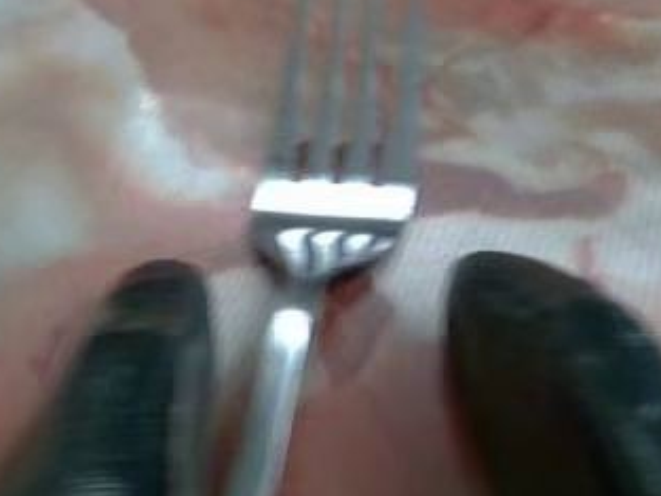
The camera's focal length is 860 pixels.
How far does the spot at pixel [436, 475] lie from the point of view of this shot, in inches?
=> 4.0
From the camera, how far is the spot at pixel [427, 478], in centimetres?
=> 10.1
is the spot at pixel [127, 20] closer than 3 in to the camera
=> no
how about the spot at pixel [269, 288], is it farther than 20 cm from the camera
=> no
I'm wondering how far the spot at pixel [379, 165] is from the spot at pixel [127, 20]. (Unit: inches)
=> 2.9
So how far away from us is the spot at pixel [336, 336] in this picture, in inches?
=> 4.6
